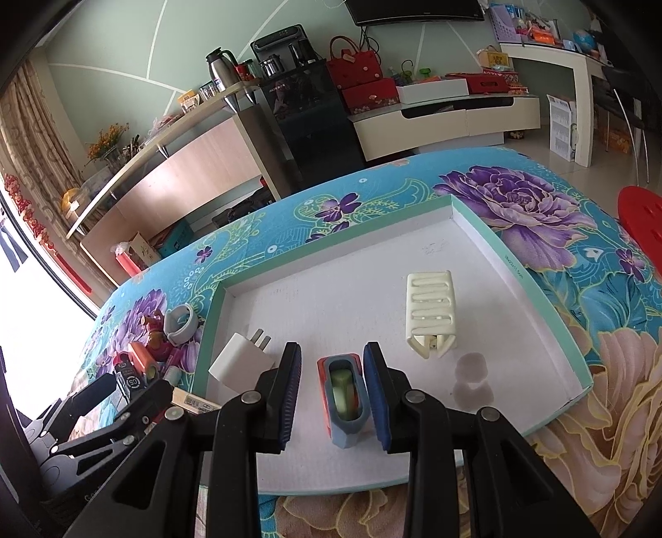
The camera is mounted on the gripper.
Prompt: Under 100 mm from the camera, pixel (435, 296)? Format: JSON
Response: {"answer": false}

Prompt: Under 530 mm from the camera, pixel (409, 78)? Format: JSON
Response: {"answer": false}

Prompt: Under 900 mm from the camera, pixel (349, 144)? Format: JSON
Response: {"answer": false}

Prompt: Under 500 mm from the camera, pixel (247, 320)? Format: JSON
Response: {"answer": true}

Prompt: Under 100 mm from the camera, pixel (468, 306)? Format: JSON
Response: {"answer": false}

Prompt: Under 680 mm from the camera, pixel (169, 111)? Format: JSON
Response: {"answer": false}

